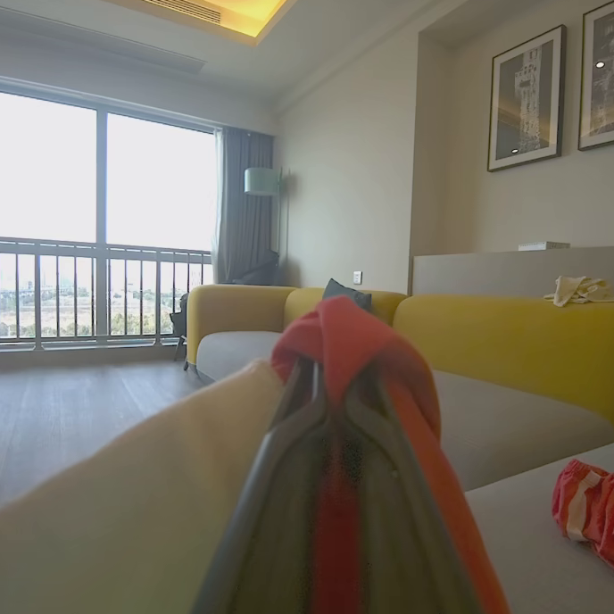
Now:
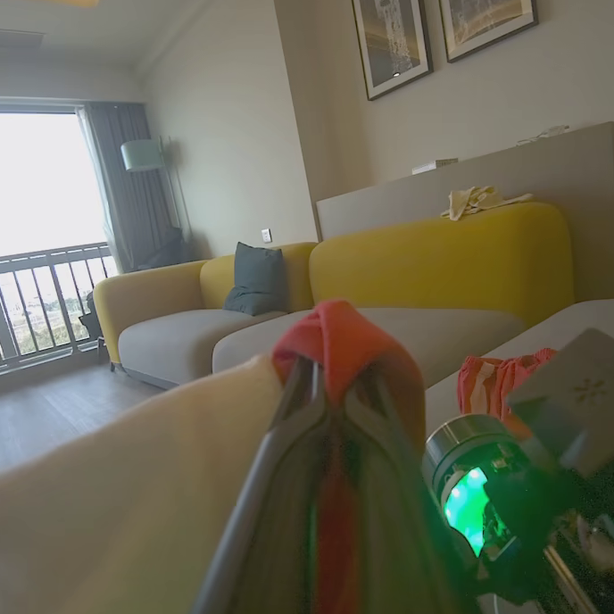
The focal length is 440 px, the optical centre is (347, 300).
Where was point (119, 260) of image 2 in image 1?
[217, 270]
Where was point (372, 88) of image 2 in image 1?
[494, 161]
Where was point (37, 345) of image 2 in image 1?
[126, 330]
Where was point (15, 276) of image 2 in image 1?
[126, 264]
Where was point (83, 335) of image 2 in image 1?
[168, 330]
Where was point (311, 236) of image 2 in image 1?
[401, 288]
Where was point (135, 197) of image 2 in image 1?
[245, 217]
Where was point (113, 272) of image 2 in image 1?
[209, 280]
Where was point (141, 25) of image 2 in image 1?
[289, 68]
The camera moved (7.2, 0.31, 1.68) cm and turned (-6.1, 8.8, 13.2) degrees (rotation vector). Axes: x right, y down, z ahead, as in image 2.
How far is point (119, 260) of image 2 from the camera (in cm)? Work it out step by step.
Match in image 1: (217, 270)
Lens distortion: small
With the camera's turn undone = (217, 270) rotated by (6.1, -8.8, -13.2) degrees = (129, 260)
Shift in x = 129 − 119 = 10 px
Pixels from centre = 129 − 347 = -218 px
Depth = (focal length × move right − pixels from centre × move ahead) ÷ shift = (440 × 7.2 − (-218) × 1.68) ÷ 10 = (3168 − (-366.24)) ÷ 10 = 3534.24 ÷ 10 = 353.4 cm
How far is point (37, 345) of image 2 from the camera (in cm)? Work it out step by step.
Match in image 1: (126, 330)
Lens distortion: small
With the camera's turn undone = (126, 330) rotated by (6.1, -8.8, -13.2) degrees = (45, 346)
Shift in x = 45 − 37 = 8 px, too small to triangulate
Estimated depth ≈ 311.4 cm
